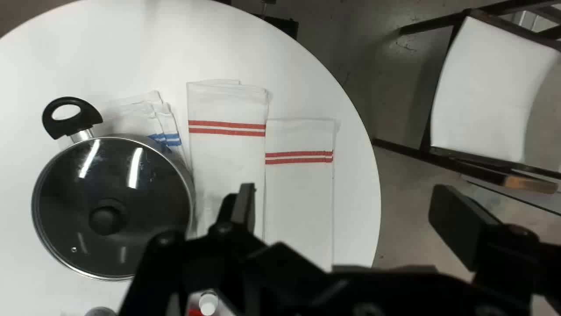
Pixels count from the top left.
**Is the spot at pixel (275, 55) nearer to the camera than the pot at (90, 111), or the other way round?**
pot at (90, 111)

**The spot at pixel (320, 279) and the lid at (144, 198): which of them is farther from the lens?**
lid at (144, 198)

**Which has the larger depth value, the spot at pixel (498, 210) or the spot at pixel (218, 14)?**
spot at pixel (498, 210)

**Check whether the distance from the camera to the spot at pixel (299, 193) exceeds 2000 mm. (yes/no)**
no

